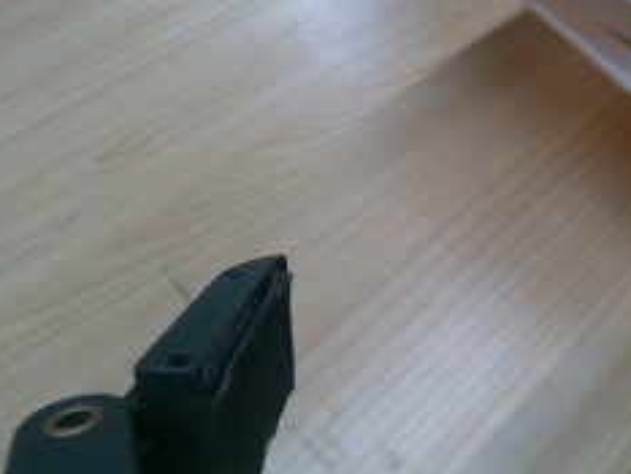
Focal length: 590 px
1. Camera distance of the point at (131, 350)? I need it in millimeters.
~271 mm
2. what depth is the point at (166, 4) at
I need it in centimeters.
~40.5 cm
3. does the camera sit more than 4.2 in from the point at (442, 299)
yes
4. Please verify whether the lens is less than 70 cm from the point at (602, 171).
yes
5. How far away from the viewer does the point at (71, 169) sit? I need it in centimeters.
~33.2 cm
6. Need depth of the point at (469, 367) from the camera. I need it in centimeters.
~24.5 cm
